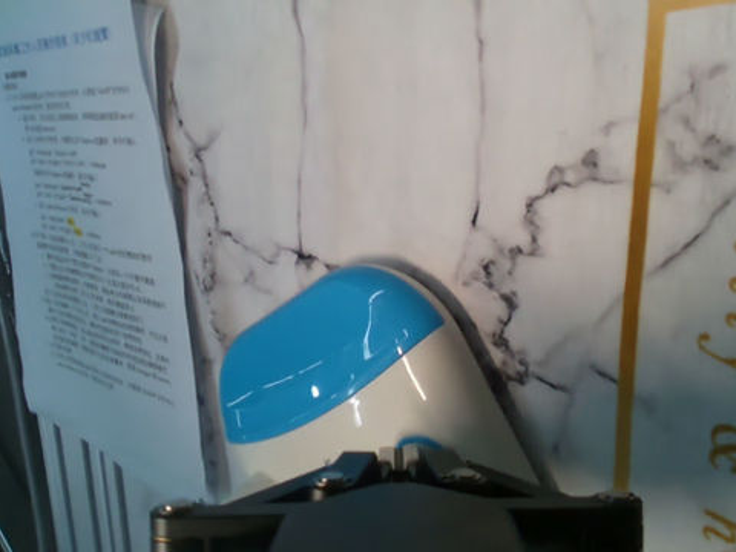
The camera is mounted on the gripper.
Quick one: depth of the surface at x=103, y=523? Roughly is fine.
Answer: 21 inches
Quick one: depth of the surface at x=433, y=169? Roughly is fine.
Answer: 10 inches
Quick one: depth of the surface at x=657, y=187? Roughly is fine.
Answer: 8 inches
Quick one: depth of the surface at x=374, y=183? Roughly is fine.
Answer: 11 inches
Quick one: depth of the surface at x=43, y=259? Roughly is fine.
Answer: 19 inches
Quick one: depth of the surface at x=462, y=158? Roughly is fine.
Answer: 10 inches
